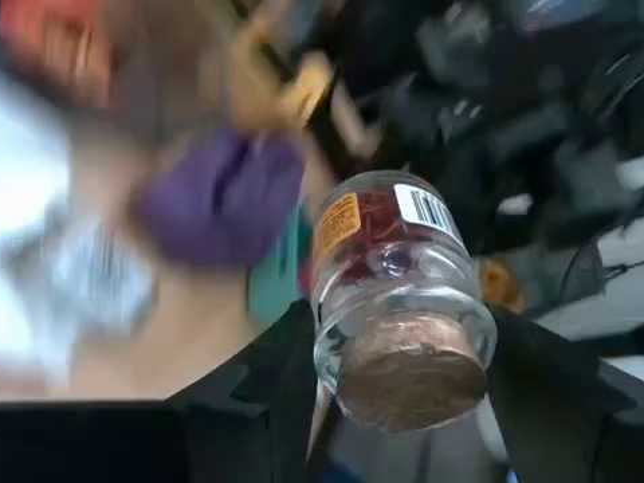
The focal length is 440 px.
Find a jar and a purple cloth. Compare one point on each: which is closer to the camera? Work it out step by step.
Jar: at (405, 341), depth ≈ 8.3 cm
Purple cloth: at (215, 208), depth ≈ 37.1 cm
Depths: 8.3 < 37.1
Answer: jar
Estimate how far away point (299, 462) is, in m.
0.08
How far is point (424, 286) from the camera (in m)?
0.09
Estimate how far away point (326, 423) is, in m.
0.52
